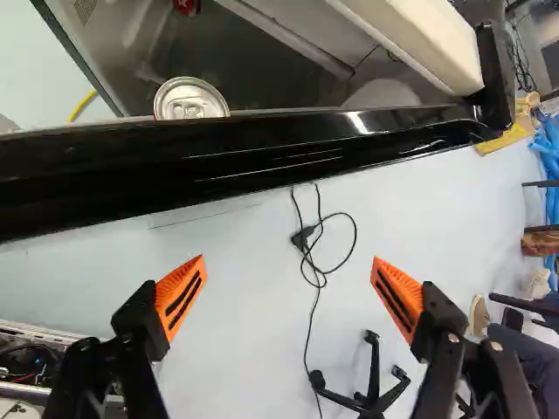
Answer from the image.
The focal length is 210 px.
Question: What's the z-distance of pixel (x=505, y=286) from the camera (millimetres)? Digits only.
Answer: 1777

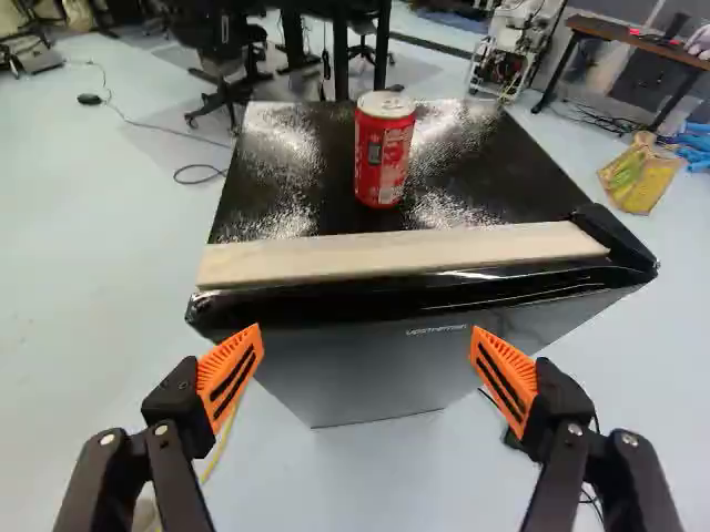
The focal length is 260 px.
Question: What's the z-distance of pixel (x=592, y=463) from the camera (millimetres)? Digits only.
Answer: 101

